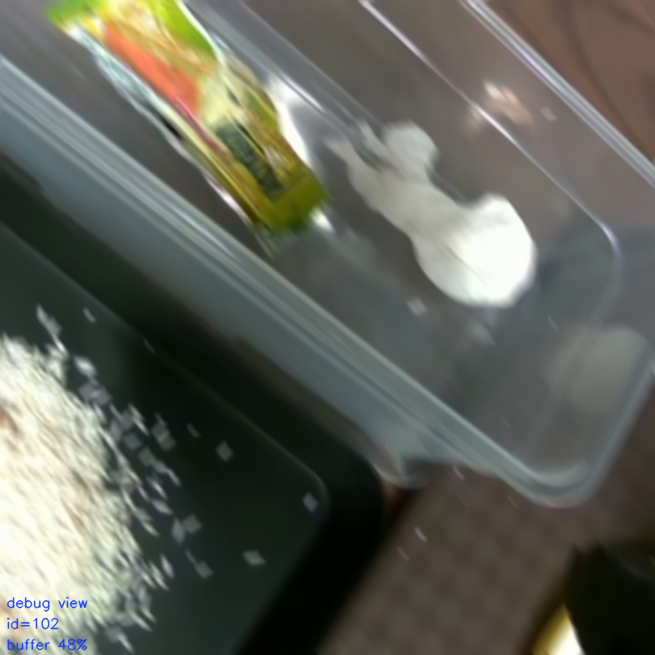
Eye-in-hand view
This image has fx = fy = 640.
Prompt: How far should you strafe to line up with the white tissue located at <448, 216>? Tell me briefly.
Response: 77 millimetres right, approximately.

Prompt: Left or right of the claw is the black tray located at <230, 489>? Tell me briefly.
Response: Going by the photo, left.

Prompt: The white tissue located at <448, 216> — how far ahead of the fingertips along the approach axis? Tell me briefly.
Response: 210 millimetres forward.

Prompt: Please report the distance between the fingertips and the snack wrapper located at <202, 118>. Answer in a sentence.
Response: It measures 230 millimetres.

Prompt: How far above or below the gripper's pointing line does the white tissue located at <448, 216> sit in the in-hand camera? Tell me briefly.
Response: About 3 millimetres up.

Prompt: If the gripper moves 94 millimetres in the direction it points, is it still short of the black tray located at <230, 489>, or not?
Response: Yes.

